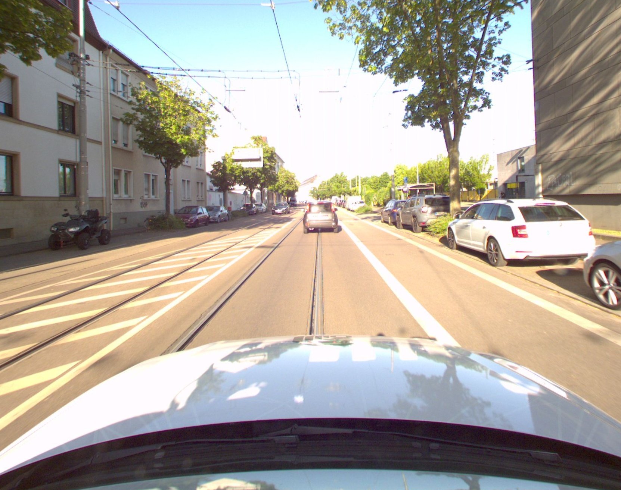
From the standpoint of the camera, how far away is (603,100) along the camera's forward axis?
1090 centimetres

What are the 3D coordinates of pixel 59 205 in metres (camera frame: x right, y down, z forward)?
(-11.60, -1.88, 16.97)

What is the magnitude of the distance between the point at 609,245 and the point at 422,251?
5685mm

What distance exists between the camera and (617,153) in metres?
10.7

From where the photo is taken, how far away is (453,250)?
10498 millimetres

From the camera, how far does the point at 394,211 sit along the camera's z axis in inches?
784

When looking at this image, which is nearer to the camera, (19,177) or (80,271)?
(80,271)

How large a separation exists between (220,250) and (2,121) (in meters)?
10.3

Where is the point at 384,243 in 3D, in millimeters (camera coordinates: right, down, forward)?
(2515, -71, 12283)

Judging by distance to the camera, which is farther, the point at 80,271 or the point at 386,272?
the point at 80,271

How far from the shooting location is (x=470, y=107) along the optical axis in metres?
11.7

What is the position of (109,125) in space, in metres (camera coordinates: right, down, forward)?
(-11.55, -6.85, 20.42)

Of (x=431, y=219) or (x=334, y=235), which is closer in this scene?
(x=431, y=219)

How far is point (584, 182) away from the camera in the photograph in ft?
39.8

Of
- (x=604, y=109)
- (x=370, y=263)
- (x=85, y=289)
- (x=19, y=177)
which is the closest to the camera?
(x=85, y=289)

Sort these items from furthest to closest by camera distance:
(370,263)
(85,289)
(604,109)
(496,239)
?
1. (604,109)
2. (370,263)
3. (496,239)
4. (85,289)

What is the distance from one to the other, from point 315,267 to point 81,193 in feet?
41.4

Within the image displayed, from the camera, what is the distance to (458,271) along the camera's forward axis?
24.8 ft

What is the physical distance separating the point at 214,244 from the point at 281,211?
2877 centimetres

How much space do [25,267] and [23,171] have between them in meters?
6.96

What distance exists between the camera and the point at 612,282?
486 cm

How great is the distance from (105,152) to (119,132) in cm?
212

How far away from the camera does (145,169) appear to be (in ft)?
81.7
